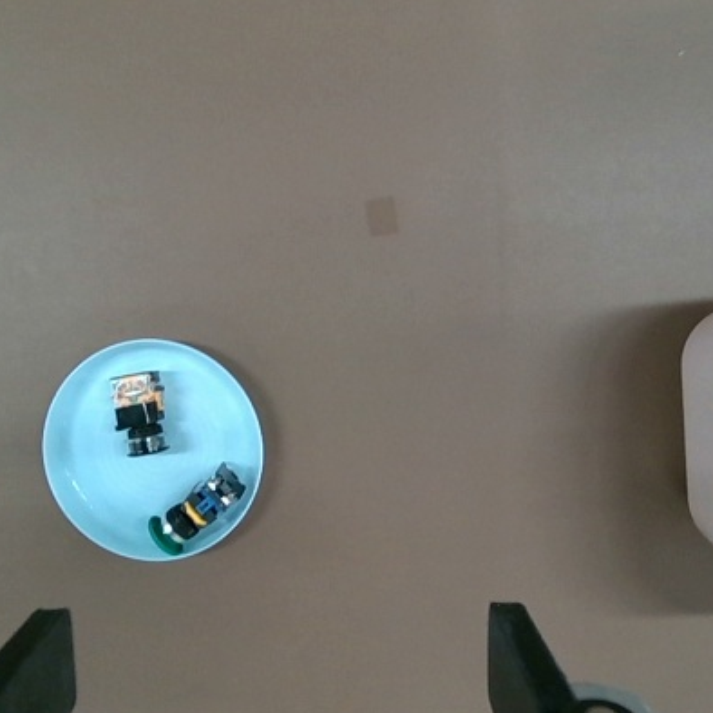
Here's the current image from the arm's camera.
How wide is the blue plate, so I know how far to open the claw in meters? 0.18 m
